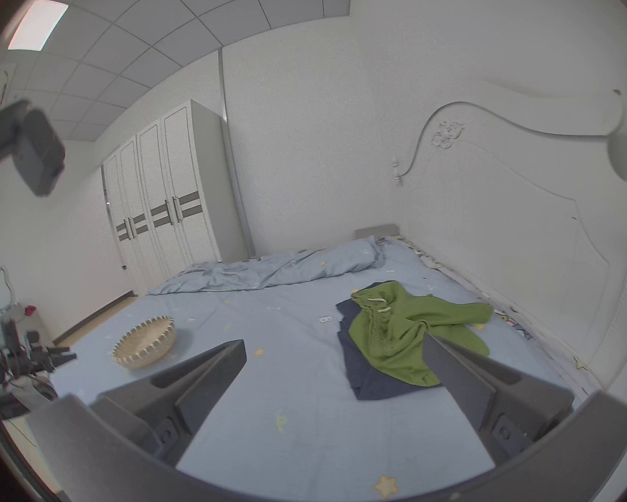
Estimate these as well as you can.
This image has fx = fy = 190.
Operator: I'd like the distance from the camera to the spot at x=461, y=134. Give it in millimeters.
Robot: Roughly 442 mm.
Operator: camera-to-spot at x=443, y=267 minus camera-to-spot at x=397, y=355? Give it in millimeters.
Robot: About 376 mm further away.
Operator: What's the camera depth reading for the spot at x=214, y=377? Give it in millimeters.
Robot: 63 mm.
Operator: Length of the straight line joining the spot at x=373, y=224 and the spot at x=397, y=355? Give it in millimeters.
Robot: The distance is about 1666 mm.
Operator: From the camera, how far is the spot at x=174, y=239? Give it in millimeters.
Robot: Roughly 1620 mm from the viewpoint.
Operator: Can you tell if the spot at x=493, y=234 is more than 200 mm away from the camera? True or false?
Robot: True.
